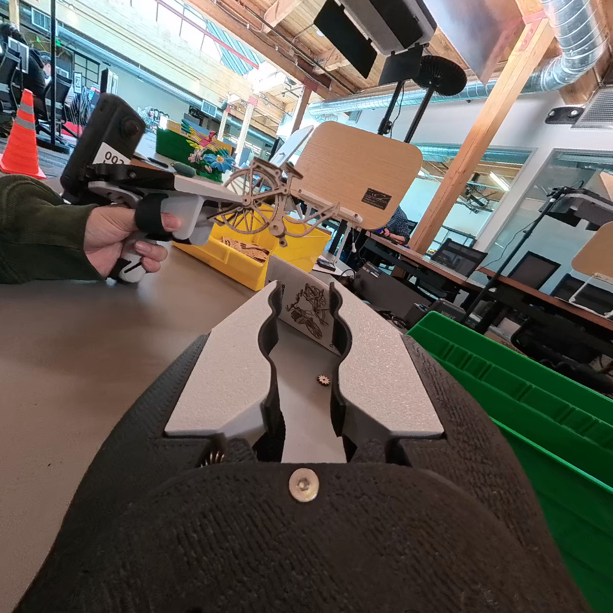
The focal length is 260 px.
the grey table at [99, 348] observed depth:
0.208 m
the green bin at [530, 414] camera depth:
0.307 m
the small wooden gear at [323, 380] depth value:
0.281 m
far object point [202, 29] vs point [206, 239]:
point [202, 29]
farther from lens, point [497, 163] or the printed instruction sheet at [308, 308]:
point [497, 163]
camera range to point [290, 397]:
0.244 m
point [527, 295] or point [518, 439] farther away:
point [527, 295]
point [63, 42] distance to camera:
4.598 m
